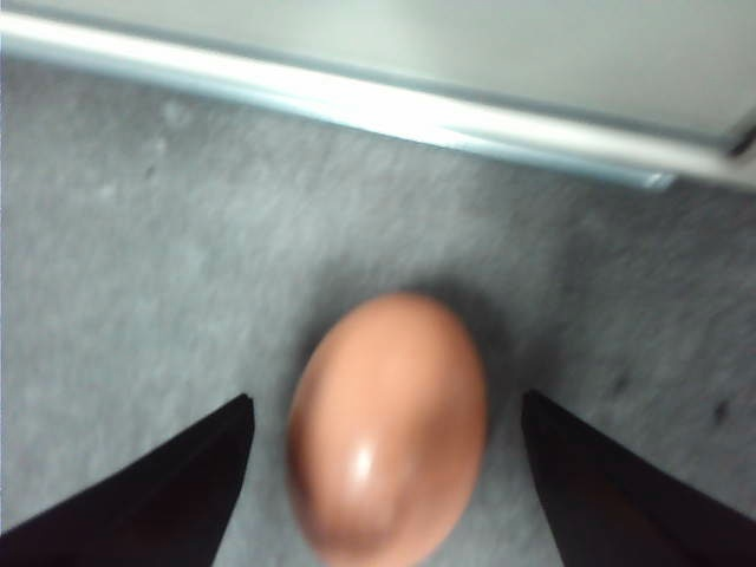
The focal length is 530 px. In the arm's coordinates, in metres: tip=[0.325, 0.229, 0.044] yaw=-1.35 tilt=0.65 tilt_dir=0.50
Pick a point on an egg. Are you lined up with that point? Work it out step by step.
Egg: pixel (386, 418)
Where the gripper would land if lowered straight down: (391, 409)
Error right in the image: about 0.003 m
Error up in the image: about -0.002 m
Image right, in the arm's axes = (cos(yaw), sin(yaw)) = (cos(-1.35), sin(-1.35)) = (0.219, -0.976)
Image up, in the arm's axes = (-sin(yaw), cos(yaw)) = (0.976, 0.219)
Move = error right * image right + error up * image up = 0.003 * (0.219, -0.976) + (-0.002) * (0.976, 0.219) = (-0.001, -0.003) m
New position = tip + move = (0.325, 0.229) + (-0.001, -0.003) = (0.324, 0.226) m
Distance to move = sqrt((-0.001)^2 + (-0.003)^2) = 0.003 m
Lined up (within 0.02 m)? 0.003 < 0.02, so yes
